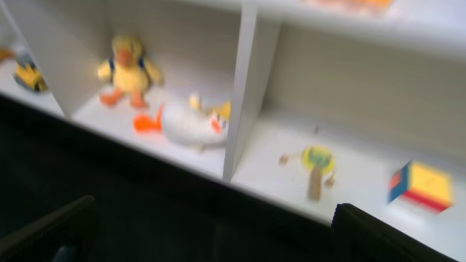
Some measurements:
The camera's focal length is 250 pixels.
Q1. how far is the small cube at (421, 184) away from the gripper tips
A1. About 41.0 cm.

